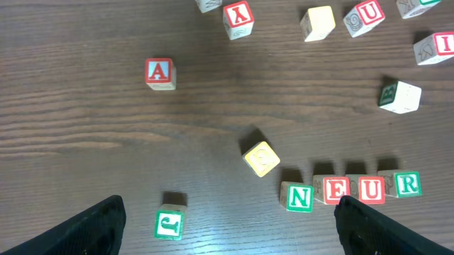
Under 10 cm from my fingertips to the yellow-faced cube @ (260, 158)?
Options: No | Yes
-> No
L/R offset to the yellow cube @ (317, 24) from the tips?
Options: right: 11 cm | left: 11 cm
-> right: 11 cm
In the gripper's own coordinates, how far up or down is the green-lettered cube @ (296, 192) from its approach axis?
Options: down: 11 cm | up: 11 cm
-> down: 11 cm
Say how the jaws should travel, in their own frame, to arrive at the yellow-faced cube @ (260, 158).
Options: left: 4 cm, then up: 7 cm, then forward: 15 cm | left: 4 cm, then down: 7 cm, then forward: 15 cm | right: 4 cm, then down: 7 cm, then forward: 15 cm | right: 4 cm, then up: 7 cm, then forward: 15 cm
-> right: 4 cm, then down: 7 cm, then forward: 15 cm
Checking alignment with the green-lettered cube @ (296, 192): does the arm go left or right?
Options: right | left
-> right
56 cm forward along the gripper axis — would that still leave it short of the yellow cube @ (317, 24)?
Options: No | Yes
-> No
